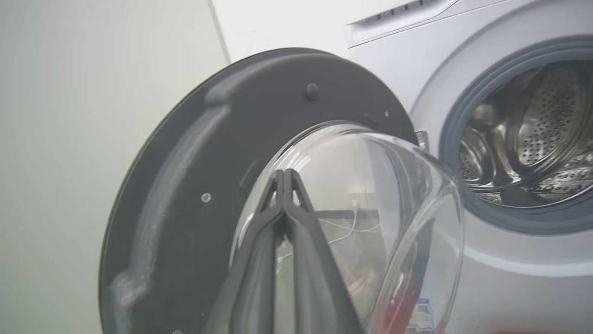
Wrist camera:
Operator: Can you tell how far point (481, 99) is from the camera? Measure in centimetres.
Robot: That's 38.5 centimetres.
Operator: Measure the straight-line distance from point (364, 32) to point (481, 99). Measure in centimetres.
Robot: Close to 23.8 centimetres.
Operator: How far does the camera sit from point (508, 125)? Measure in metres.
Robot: It's about 0.392 metres away.
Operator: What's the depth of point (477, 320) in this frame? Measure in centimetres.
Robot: Depth: 48.6 centimetres.
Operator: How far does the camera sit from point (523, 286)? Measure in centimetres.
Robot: Estimated at 42.4 centimetres.
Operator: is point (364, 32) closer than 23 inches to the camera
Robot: Yes
